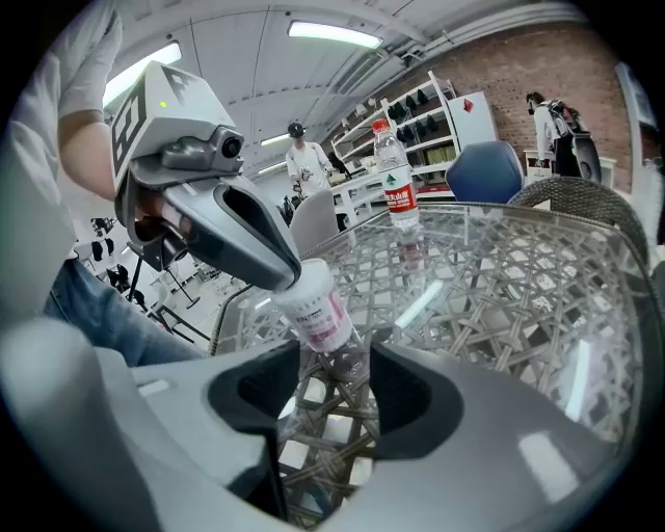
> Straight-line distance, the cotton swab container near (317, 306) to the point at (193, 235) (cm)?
about 9.8 cm
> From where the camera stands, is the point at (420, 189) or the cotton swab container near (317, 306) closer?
the cotton swab container near (317, 306)
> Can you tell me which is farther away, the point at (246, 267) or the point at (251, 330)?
the point at (251, 330)
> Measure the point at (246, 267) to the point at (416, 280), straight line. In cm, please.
about 20.0 cm
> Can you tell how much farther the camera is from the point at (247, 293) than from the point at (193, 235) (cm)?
about 27.5 cm
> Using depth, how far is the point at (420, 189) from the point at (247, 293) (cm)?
about 347.5 cm
